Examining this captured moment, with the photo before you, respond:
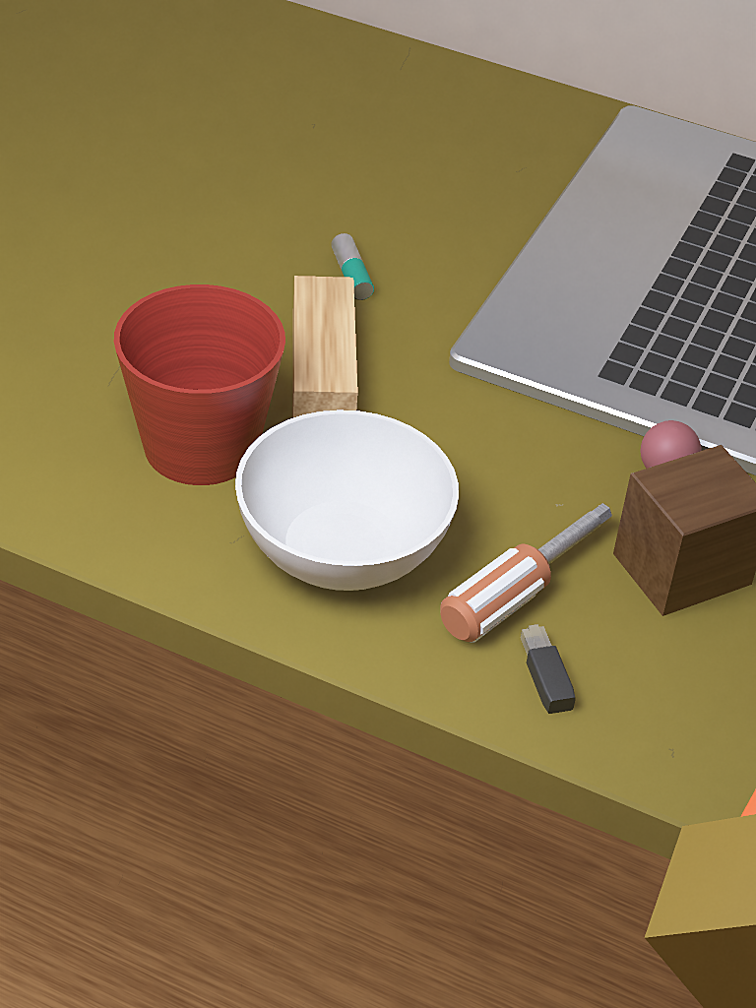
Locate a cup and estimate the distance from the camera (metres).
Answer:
(199, 357), 1.009 metres

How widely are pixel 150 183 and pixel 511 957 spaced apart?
2.684ft

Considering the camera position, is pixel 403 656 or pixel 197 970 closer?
pixel 403 656

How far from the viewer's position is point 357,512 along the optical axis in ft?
3.196

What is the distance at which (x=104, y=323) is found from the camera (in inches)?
42.55

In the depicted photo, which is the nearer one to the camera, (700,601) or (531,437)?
(700,601)

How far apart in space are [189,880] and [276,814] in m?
0.109

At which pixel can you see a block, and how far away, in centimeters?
(324, 346), 103.1 centimeters

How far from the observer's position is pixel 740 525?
91.5 centimetres

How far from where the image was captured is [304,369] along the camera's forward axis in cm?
101.6

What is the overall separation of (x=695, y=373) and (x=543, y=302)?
10.4cm

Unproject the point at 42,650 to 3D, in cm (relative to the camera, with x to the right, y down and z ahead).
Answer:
(-34.4, 15.0, 187.2)

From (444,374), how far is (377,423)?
112 millimetres

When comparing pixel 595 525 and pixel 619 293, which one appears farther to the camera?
pixel 619 293

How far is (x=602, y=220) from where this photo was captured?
45.88 inches

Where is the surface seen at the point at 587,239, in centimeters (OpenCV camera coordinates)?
(13.2, -16.7, 114.9)

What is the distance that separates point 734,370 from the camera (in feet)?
3.492

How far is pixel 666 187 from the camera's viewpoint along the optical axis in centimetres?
119.6

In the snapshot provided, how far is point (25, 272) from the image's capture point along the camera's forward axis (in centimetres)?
111.1
